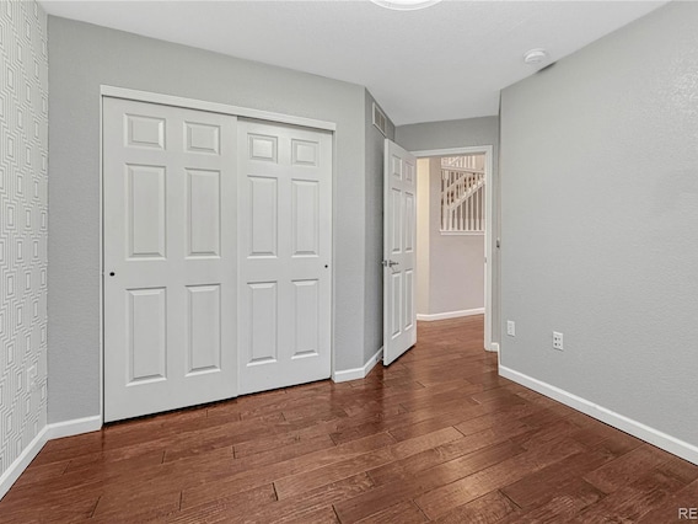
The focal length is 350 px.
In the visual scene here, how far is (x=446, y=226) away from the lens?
512 cm

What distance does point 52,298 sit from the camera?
2.02 m

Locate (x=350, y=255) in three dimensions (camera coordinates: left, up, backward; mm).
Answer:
(-20, 54, -2817)

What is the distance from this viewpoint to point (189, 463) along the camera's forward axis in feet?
5.86

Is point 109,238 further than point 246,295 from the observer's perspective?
No

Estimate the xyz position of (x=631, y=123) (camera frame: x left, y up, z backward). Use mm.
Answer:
(-1614, 790, -1943)

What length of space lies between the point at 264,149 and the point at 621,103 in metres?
2.27

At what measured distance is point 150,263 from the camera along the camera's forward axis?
7.38 feet

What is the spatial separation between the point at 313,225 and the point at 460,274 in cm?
314

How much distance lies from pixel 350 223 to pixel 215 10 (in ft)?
5.07

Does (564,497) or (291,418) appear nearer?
(564,497)

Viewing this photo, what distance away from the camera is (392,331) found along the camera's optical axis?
3184mm

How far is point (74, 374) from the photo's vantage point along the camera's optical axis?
2082 mm

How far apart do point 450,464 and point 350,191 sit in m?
1.95

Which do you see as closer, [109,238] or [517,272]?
[109,238]

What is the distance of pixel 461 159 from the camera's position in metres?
5.28

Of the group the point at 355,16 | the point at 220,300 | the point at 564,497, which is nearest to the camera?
the point at 564,497

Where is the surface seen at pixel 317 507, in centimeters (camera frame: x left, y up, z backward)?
(12, -100, -145)

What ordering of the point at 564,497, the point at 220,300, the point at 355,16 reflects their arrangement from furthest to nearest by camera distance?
the point at 220,300 > the point at 355,16 > the point at 564,497

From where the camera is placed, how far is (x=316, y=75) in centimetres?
264

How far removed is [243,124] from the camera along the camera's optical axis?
8.18 feet

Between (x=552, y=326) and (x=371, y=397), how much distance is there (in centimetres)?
138

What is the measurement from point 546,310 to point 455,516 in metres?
1.64
